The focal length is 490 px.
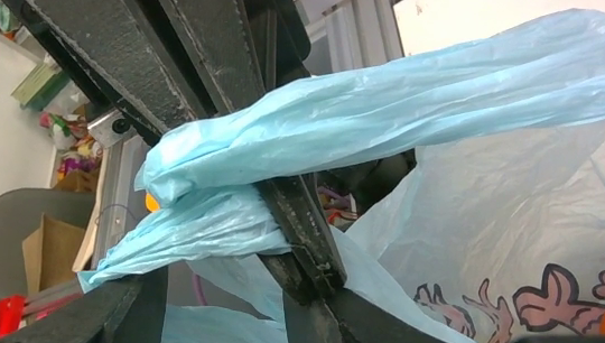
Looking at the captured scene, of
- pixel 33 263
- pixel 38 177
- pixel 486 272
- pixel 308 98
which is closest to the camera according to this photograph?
pixel 308 98

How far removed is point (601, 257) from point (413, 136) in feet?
1.144

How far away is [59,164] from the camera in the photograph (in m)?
2.420

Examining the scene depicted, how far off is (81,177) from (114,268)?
2322mm

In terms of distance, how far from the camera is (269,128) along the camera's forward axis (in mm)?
100

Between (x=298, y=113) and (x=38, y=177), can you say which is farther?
(x=38, y=177)

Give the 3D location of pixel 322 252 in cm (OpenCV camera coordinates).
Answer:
(0.4, 1.8, 10.6)

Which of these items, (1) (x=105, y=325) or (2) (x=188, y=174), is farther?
(2) (x=188, y=174)

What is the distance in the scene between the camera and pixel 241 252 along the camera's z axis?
10.7 cm

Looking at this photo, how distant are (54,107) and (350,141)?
2673mm

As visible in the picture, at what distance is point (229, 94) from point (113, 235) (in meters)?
0.754

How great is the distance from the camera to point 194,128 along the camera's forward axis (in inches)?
3.96

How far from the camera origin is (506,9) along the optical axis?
0.537 m

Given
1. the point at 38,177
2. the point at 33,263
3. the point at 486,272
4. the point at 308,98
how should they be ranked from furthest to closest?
the point at 38,177 → the point at 33,263 → the point at 486,272 → the point at 308,98

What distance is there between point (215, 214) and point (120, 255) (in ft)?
0.082

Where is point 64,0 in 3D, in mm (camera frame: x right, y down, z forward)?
(-52, -37, 101)

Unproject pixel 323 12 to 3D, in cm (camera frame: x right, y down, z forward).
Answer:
(2.6, -22.2, 70.8)

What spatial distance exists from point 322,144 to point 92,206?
1.416m

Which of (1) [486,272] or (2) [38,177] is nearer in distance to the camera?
(1) [486,272]

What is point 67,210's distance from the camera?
131.3cm

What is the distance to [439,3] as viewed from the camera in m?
0.594

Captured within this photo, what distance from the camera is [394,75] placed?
108 millimetres

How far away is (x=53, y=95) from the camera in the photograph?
7.805 ft
